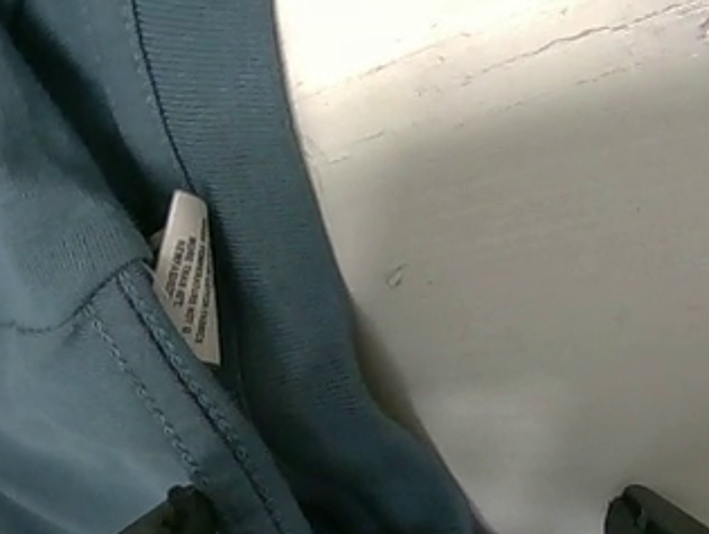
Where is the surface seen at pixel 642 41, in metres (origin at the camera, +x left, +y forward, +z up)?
(-0.035, 0.108, 0.027)

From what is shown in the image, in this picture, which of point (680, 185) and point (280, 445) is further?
point (280, 445)

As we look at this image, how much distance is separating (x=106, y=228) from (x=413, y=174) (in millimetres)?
47

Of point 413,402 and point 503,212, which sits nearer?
point 503,212

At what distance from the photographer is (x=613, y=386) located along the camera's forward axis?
13.3 centimetres

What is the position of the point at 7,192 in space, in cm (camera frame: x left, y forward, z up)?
(5.1, 13.6, 1.0)

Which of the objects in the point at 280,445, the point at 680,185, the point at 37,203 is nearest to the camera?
the point at 680,185

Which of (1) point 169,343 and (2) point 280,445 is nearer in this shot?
(1) point 169,343

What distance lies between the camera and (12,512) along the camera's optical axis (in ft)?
0.750

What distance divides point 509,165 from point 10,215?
0.074m

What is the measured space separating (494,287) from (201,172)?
1.91 inches

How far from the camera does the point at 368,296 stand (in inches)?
5.77

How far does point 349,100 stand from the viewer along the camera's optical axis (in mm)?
130

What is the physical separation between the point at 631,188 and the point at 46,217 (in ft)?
0.278

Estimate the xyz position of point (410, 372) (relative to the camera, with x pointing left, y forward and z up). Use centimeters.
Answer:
(-1.0, 15.0, -1.8)

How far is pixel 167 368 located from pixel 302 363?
0.024 m

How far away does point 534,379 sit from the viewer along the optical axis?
0.455 ft

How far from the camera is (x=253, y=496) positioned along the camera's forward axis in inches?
5.47

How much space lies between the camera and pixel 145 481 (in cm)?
16.2

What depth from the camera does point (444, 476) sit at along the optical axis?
0.509 ft

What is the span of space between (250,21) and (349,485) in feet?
0.269

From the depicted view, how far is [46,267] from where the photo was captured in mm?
137

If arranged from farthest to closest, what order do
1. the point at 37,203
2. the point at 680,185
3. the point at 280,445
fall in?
the point at 280,445 → the point at 37,203 → the point at 680,185
